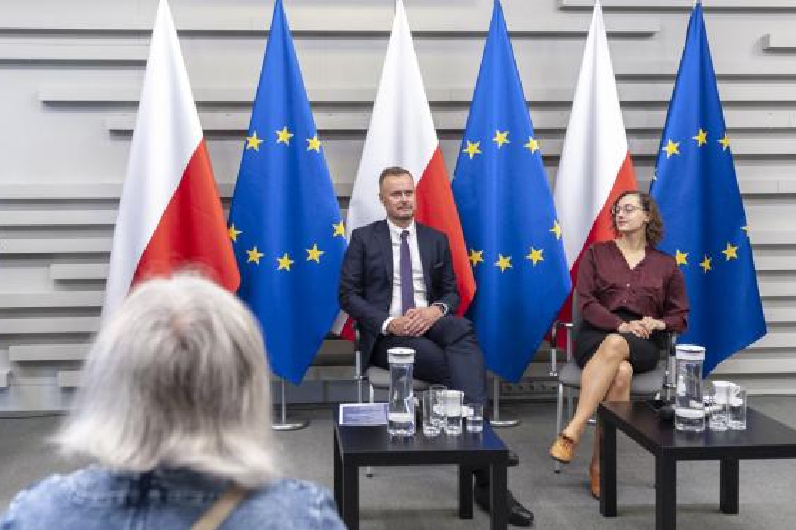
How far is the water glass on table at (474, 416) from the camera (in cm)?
280.9
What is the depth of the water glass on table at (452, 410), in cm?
275.4
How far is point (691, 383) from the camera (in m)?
2.90
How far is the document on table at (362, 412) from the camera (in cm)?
286.9
